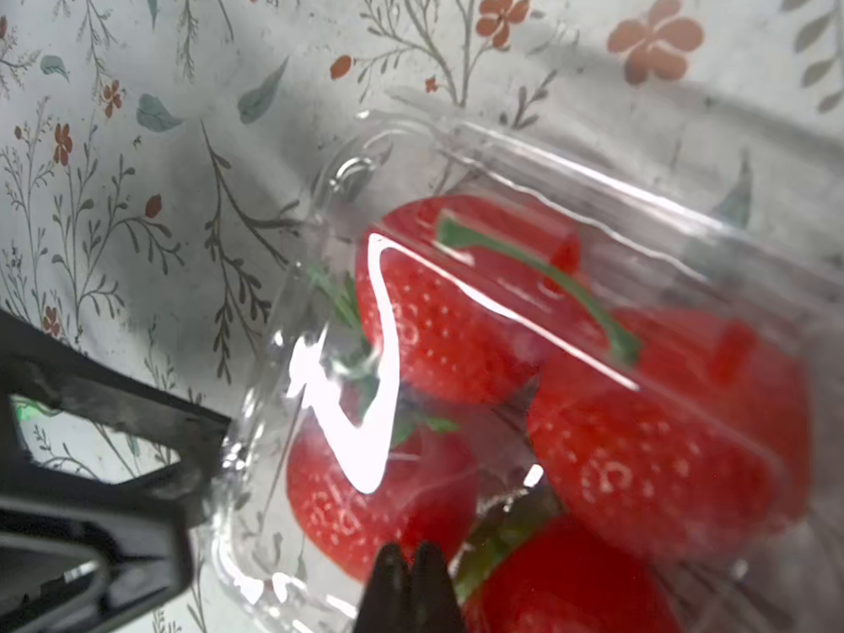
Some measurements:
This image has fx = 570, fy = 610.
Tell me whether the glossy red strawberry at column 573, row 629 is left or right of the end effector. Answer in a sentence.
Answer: Measured against the claw, the glossy red strawberry at column 573, row 629 lies right.
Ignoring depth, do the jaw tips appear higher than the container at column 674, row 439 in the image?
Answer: No.
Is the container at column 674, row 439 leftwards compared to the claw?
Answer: no
